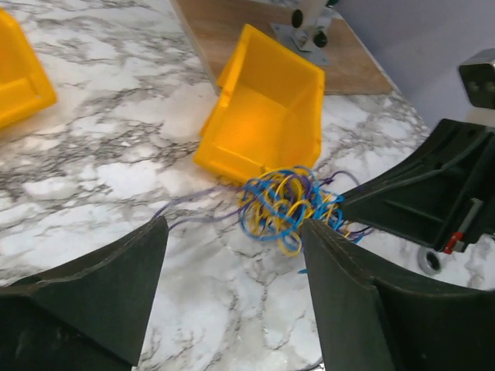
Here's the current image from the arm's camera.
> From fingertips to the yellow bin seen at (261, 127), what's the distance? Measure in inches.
11.1 inches
